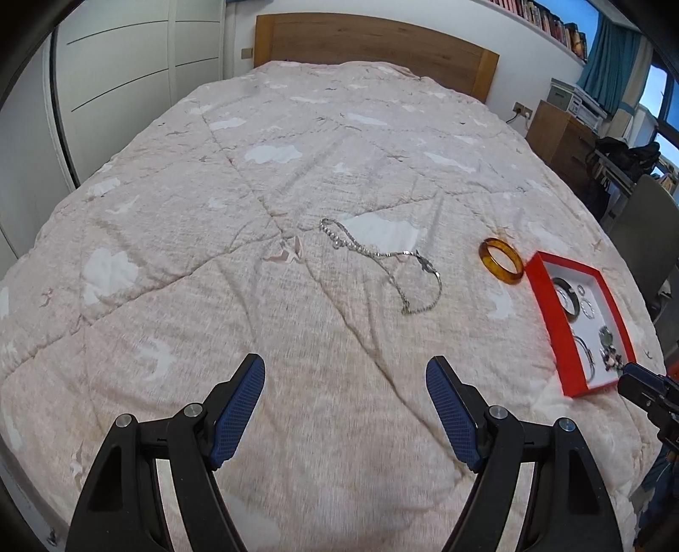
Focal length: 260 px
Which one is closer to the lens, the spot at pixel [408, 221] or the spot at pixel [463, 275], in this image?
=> The closer one is the spot at pixel [463, 275].
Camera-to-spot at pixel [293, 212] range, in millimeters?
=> Its depth is about 310 millimeters.
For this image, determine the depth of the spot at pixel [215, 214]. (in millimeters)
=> Roughly 287 millimeters from the viewpoint.
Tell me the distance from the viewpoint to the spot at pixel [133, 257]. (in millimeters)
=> Its depth is about 231 millimeters.
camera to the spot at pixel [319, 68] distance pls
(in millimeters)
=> I'd say 1000 millimeters.
